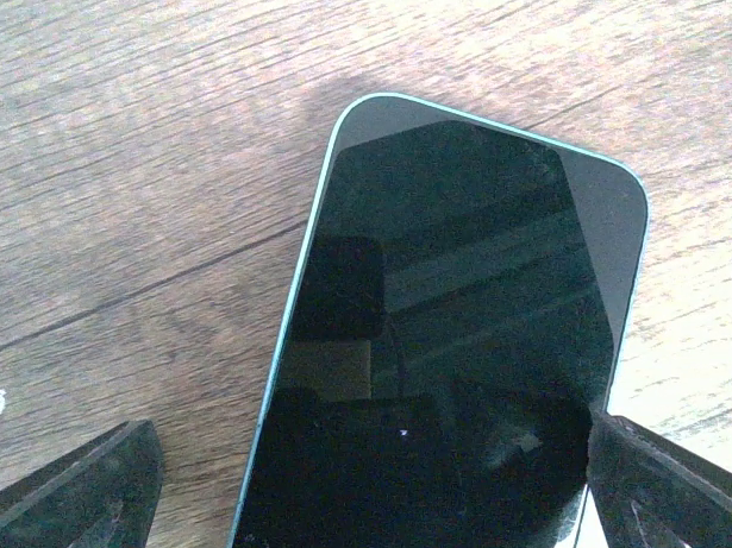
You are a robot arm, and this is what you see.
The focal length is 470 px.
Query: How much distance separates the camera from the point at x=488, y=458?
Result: around 0.098 m
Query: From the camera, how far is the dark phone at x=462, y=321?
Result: around 0.099 m
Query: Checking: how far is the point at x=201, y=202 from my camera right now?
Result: around 0.100 m
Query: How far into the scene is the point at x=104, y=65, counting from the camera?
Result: around 0.100 m
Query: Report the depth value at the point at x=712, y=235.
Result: around 0.107 m
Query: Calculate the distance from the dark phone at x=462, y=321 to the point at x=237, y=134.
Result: around 0.063 m
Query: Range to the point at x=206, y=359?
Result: around 0.099 m
